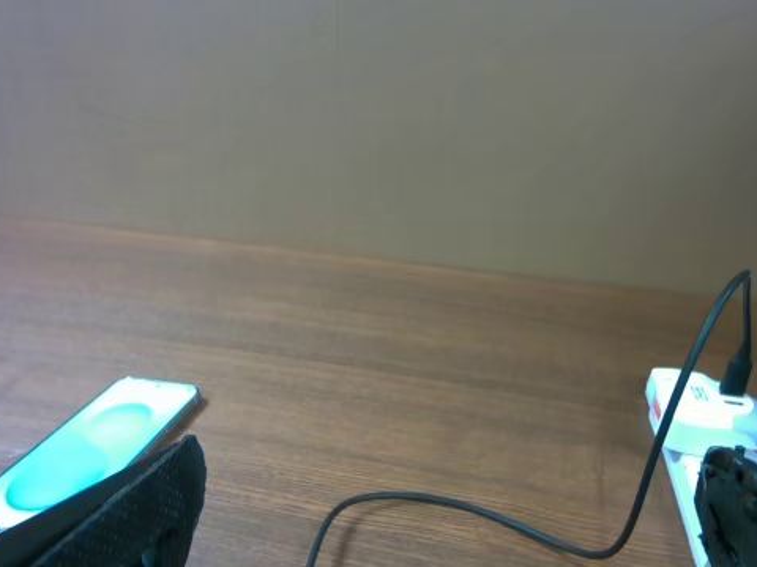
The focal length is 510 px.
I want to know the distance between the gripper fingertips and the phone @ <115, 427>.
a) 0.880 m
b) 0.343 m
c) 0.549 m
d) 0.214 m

b)

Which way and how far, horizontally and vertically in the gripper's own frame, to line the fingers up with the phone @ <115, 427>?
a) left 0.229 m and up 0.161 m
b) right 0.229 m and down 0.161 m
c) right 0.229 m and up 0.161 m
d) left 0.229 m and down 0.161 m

d)

